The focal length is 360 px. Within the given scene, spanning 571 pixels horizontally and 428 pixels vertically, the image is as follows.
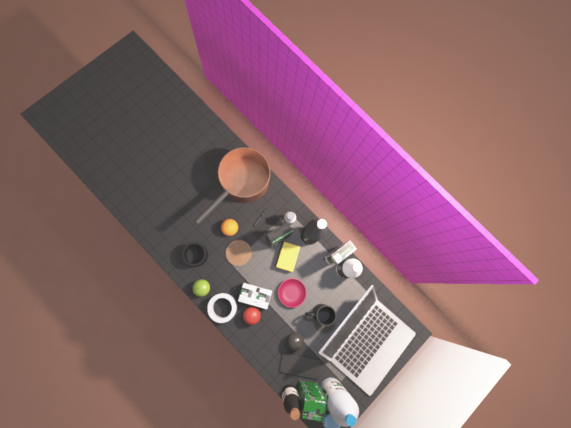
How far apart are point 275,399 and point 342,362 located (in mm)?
809

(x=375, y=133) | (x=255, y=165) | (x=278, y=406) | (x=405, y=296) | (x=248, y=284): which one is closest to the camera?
(x=375, y=133)

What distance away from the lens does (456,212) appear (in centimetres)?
123.6

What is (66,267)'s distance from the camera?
2041 millimetres

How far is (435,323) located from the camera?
2128 millimetres

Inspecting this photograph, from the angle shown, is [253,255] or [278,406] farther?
[278,406]

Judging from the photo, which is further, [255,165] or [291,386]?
[255,165]

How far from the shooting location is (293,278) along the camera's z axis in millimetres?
1417

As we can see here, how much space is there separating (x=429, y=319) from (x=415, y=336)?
0.786 m

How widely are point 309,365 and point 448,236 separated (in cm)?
73.2

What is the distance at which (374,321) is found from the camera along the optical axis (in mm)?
1419

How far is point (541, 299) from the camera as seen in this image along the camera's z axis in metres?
2.200

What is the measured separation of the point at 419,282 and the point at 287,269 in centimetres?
98.9

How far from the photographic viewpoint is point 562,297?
221.1cm

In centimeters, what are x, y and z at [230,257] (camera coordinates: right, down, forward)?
(-21.7, 17.5, 143.3)

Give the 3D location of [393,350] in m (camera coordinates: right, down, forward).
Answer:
(0.421, 0.532, 1.403)

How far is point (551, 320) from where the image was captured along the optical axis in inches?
85.82
